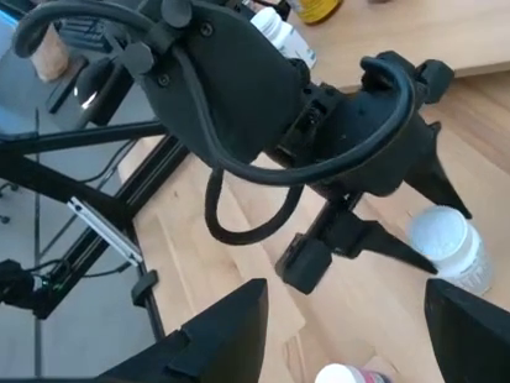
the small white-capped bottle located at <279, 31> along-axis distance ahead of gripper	435 mm
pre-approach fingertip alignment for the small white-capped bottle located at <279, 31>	52 mm left; 104 mm up
